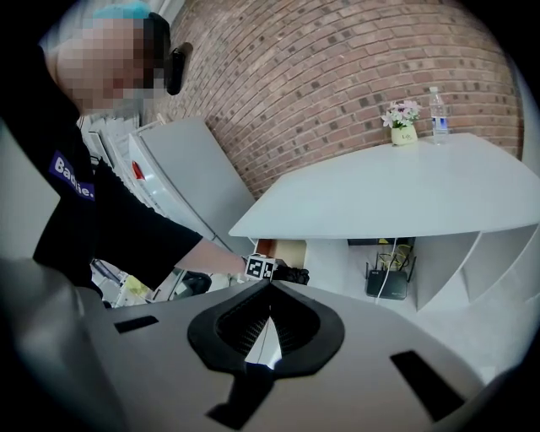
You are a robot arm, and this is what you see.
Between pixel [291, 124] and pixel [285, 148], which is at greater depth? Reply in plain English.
It's pixel [285, 148].
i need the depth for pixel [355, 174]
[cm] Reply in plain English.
Approximately 42.1 cm.
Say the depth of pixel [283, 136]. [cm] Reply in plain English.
Approximately 72.7 cm.
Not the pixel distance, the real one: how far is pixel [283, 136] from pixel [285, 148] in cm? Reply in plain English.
Straight line: 7.7 cm.
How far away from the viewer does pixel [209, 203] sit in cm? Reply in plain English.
81.2 cm or so.
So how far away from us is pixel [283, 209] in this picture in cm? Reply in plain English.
48.8 cm, roughly.
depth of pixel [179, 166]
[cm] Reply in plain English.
That's 66.8 cm.
